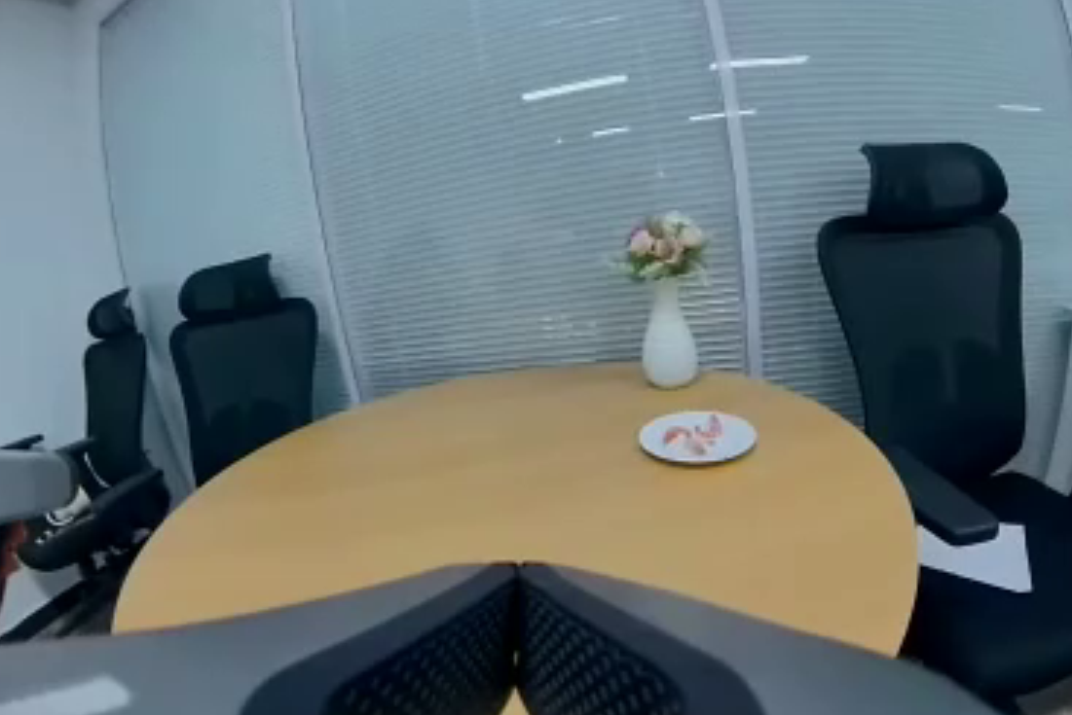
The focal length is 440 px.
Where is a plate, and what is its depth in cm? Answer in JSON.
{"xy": [699, 436], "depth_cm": 56.0}
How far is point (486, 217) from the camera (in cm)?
104.5
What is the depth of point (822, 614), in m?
0.26
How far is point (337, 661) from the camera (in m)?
0.05
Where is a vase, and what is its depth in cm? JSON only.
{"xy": [667, 337], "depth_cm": 76.3}
